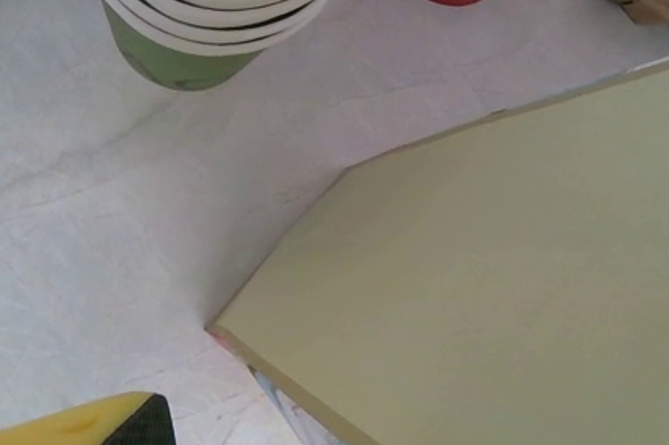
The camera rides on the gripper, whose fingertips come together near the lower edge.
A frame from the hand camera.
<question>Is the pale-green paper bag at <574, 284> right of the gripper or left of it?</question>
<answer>Right</answer>
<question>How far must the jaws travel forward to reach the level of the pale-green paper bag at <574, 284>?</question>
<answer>Around 0.9 inches</answer>
